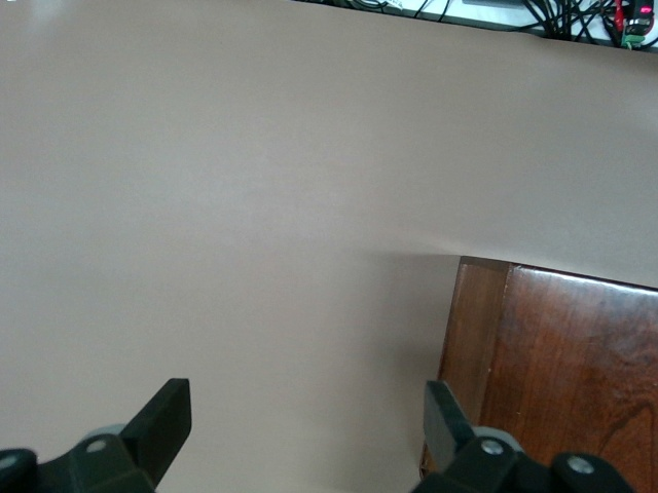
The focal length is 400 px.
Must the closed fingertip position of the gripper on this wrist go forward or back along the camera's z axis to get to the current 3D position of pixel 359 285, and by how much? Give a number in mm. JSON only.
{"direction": "forward", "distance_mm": 466}

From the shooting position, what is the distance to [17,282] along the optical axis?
675mm

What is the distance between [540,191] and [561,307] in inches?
10.48

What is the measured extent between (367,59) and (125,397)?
68.2cm

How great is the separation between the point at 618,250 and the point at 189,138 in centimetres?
69.2

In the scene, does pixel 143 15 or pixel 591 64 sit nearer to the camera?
pixel 591 64

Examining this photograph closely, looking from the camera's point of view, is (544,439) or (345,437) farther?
(345,437)

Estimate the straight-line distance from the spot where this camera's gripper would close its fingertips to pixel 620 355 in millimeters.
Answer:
382

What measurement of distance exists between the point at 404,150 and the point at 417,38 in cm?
17.6

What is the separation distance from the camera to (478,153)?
2.007ft

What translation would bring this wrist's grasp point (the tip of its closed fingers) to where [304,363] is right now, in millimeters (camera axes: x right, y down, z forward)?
(-34, 118, 474)

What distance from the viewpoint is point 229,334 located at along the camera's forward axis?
2.126 feet

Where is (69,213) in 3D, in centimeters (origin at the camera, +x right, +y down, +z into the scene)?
(-44.3, -6.4, 66.7)

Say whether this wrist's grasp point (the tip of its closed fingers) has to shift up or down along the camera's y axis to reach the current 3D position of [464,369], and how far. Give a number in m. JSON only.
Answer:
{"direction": "down", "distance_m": 0.085}

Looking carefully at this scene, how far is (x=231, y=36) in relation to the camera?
641 millimetres

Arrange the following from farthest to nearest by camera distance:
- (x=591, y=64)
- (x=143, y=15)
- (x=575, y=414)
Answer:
(x=143, y=15), (x=591, y=64), (x=575, y=414)

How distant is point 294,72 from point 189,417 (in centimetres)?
59.5

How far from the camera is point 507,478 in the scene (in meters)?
0.094

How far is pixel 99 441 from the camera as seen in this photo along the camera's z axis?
0.108m

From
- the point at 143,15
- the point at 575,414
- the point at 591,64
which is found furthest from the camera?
the point at 143,15

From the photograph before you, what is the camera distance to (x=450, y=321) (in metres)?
0.602

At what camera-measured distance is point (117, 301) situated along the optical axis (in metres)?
0.662

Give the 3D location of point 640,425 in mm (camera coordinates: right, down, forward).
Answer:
(308, 175, 397)

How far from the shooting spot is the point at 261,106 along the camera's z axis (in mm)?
639

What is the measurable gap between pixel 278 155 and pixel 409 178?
0.212 meters

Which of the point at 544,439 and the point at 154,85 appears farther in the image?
the point at 154,85

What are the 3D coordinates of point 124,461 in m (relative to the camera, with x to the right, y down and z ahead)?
(-0.052, 0.053, 0.100)
